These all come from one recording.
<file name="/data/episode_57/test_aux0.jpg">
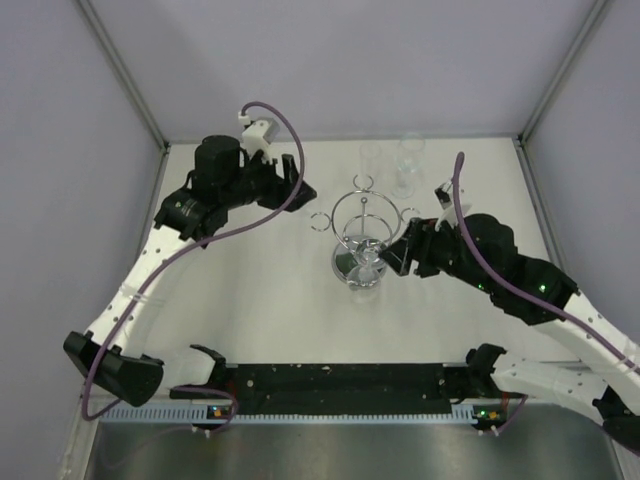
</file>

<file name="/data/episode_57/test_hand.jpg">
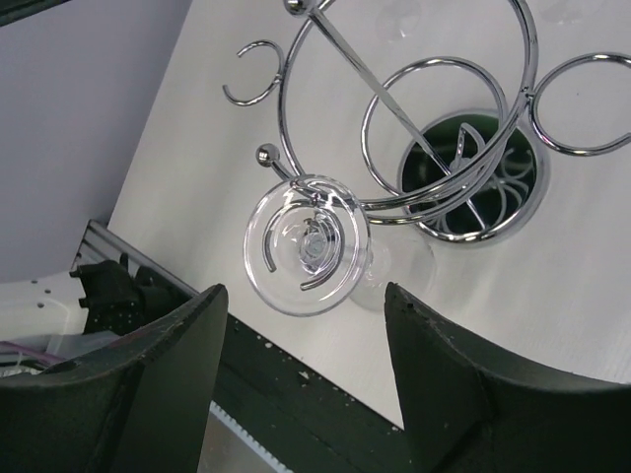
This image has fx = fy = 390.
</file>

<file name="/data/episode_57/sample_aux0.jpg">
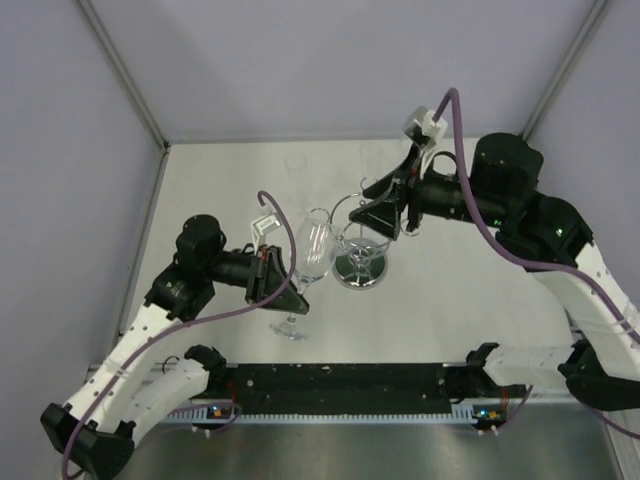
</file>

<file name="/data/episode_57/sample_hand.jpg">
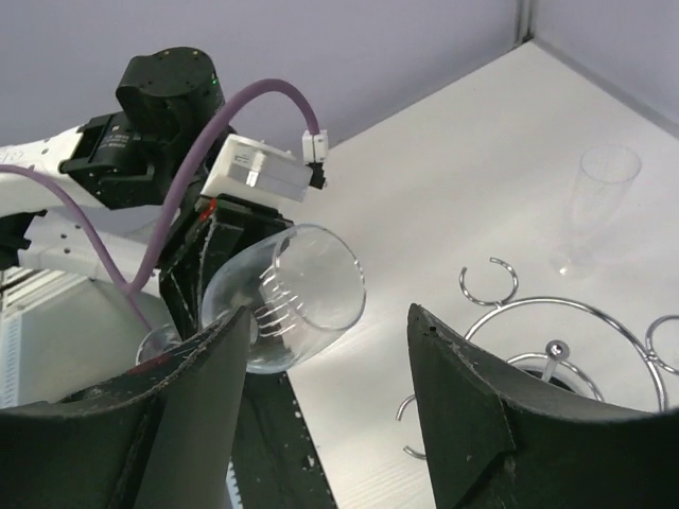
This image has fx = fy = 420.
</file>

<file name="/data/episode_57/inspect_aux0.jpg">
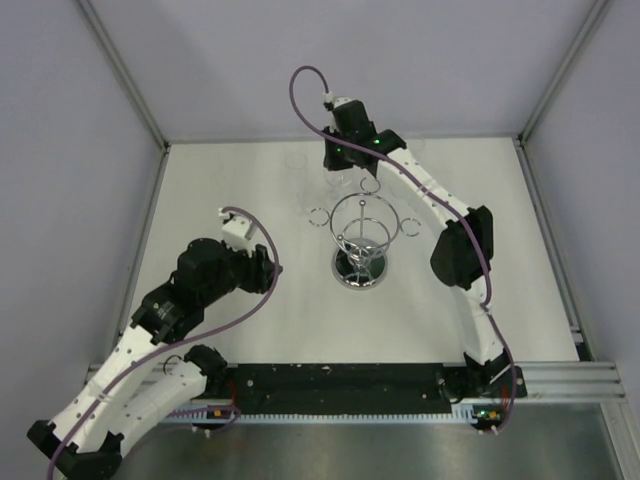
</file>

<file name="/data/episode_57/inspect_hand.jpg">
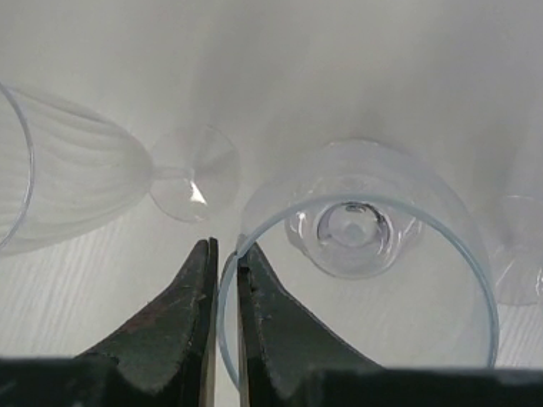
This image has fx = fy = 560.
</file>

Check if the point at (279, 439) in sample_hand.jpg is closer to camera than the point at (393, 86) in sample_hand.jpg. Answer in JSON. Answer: {"value": true}
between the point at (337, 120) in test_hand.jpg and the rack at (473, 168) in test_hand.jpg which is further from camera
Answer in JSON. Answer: {"value": "point at (337, 120) in test_hand.jpg"}
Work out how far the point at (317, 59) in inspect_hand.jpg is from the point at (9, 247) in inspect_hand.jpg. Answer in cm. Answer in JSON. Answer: {"value_cm": 23.1}
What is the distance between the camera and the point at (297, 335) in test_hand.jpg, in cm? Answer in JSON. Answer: {"value_cm": 48.0}
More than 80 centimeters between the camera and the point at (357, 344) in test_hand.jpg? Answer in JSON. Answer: {"value": false}
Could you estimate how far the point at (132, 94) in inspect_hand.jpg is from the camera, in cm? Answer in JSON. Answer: {"value_cm": 33.8}
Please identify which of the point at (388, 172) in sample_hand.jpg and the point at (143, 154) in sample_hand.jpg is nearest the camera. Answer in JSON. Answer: {"value": "point at (143, 154) in sample_hand.jpg"}
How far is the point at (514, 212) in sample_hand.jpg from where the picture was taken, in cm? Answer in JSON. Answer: {"value_cm": 65.5}
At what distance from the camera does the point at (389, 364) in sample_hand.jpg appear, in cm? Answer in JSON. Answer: {"value_cm": 58.8}
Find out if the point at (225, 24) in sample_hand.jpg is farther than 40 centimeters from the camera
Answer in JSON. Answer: {"value": true}
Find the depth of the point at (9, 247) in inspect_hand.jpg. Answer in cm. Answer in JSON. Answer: {"value_cm": 35.9}
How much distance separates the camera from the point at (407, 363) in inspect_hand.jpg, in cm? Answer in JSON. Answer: {"value_cm": 32.2}
